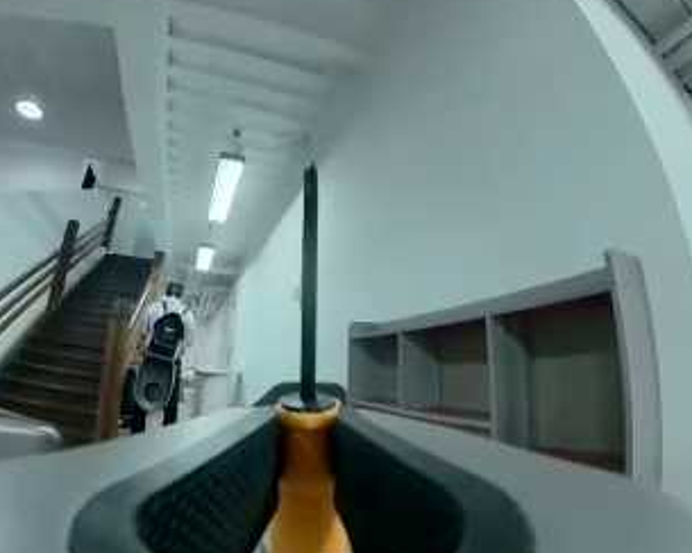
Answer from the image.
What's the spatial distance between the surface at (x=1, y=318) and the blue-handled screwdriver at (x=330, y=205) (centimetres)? Blue-handled screwdriver not visible.
How far away does the screwdriver at (x=305, y=515) sit from the point where this was shot (centimetres)? About 11cm.
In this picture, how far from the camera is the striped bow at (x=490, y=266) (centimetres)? No striped bow visible.
